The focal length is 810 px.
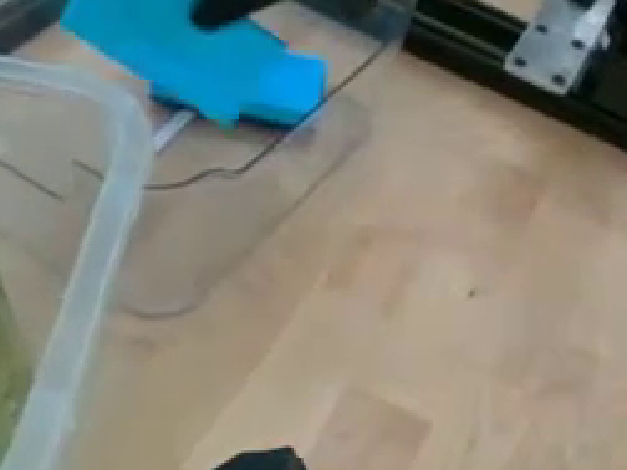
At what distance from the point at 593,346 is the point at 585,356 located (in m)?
0.011

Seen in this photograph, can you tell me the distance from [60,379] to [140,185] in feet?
0.275

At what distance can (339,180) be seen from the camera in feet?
1.716

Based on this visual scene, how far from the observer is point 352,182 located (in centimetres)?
52.5

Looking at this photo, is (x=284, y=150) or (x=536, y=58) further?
(x=536, y=58)

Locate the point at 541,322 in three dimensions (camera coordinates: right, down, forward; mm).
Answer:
(135, 51, 463)

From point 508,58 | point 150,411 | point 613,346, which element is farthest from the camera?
point 508,58

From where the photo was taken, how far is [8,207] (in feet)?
1.560

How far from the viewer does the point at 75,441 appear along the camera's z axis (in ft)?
1.262

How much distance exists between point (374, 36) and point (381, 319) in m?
0.266

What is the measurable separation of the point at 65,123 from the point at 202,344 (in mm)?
144

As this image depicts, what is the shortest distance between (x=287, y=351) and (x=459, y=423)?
99mm

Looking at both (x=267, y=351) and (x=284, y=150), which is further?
(x=284, y=150)

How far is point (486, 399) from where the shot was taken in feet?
1.388

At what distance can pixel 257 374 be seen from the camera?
0.419 meters

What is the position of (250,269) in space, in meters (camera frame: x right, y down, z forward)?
(-0.035, 0.021, 0.467)

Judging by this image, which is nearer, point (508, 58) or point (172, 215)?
point (172, 215)

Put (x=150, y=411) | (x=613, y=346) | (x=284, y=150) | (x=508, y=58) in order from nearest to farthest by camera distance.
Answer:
1. (x=150, y=411)
2. (x=613, y=346)
3. (x=284, y=150)
4. (x=508, y=58)

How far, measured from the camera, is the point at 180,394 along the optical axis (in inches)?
16.03

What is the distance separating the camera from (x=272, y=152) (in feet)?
1.744

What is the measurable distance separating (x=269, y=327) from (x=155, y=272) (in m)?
0.070

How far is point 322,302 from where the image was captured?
45.5 cm

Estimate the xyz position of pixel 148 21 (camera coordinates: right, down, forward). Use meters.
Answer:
(-0.086, -0.112, 0.456)
